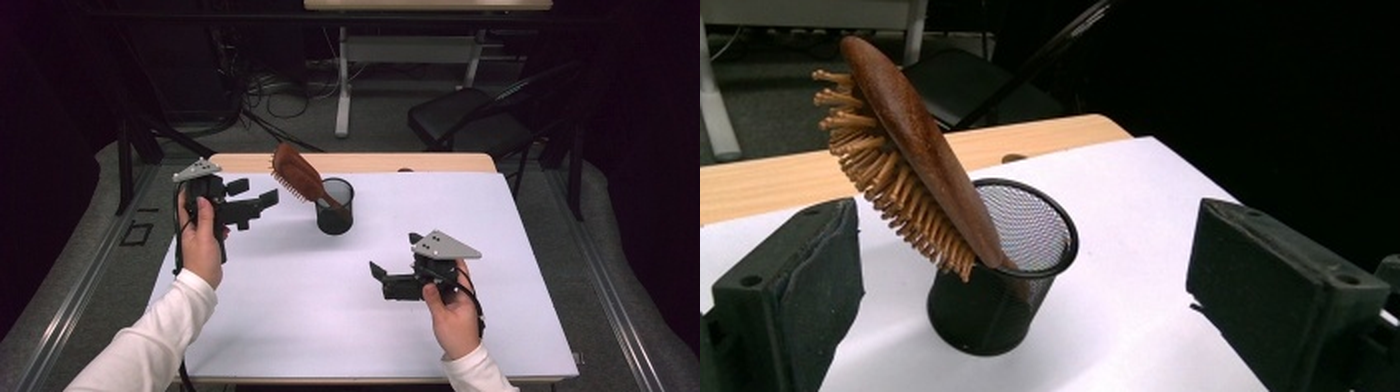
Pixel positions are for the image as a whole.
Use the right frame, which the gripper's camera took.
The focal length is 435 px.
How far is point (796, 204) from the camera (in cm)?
38.7
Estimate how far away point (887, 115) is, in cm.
14.8
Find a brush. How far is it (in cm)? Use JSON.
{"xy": [911, 152], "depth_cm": 15.2}
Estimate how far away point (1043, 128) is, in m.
0.635
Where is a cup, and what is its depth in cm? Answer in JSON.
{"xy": [1000, 283], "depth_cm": 26.1}
